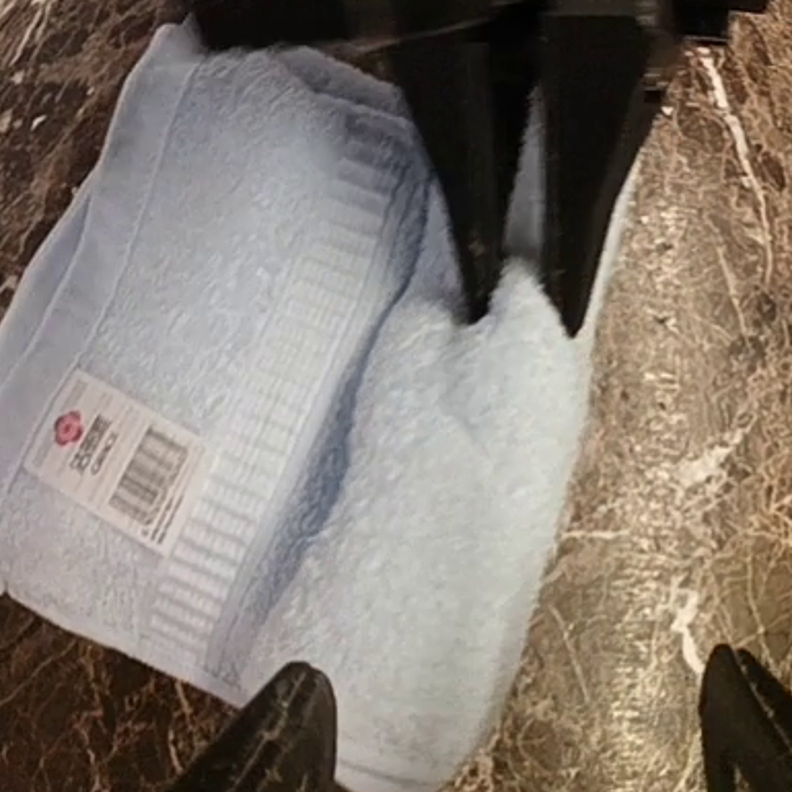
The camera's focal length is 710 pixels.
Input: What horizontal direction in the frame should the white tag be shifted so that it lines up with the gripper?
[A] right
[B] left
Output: A
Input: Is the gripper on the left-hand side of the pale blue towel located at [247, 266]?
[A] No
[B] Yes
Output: A
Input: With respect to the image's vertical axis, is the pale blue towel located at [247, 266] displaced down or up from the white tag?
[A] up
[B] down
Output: A
